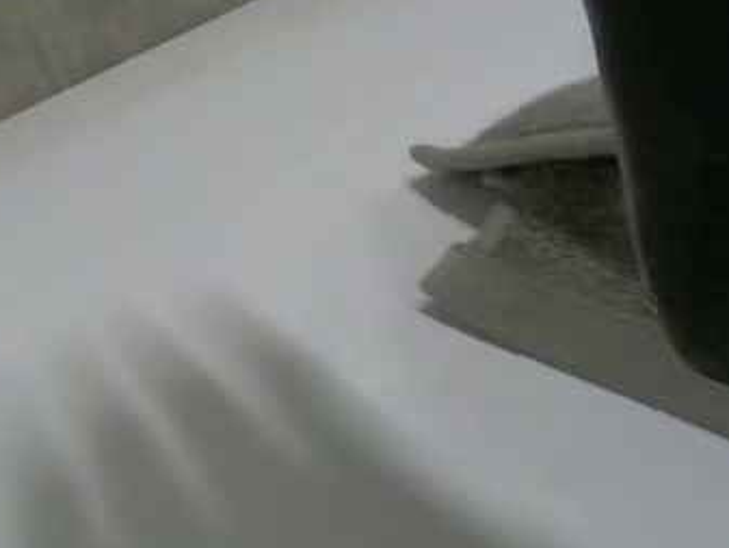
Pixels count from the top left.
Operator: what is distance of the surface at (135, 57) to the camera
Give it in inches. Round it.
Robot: About 27 inches from the camera.
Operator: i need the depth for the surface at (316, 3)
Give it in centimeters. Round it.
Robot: Somewhere near 67 centimeters.
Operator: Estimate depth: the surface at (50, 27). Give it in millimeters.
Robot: Close to 645 millimeters.
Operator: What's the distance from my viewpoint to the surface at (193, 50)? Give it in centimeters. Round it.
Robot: The depth is 65 centimeters.
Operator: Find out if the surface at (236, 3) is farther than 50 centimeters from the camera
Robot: Yes.
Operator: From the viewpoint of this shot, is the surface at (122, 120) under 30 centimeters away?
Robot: No.
